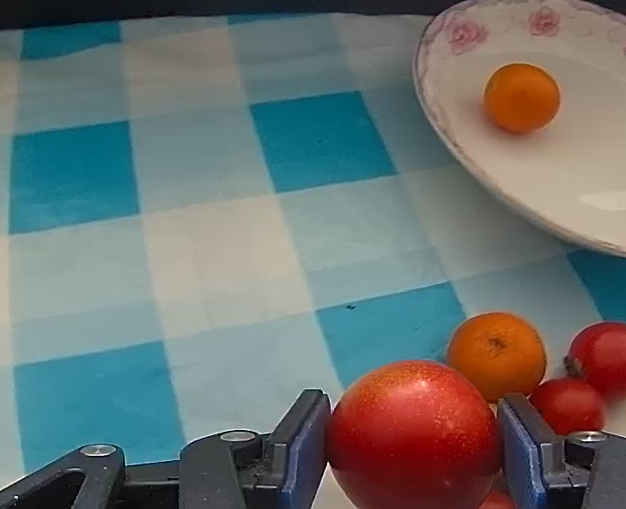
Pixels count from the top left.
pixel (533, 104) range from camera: 268 mm
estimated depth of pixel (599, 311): 242 mm
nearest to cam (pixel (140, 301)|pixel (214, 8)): Pixel (140, 301)
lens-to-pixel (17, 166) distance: 257 mm
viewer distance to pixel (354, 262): 248 mm
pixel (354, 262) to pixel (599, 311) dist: 103 mm
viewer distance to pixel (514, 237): 262 mm
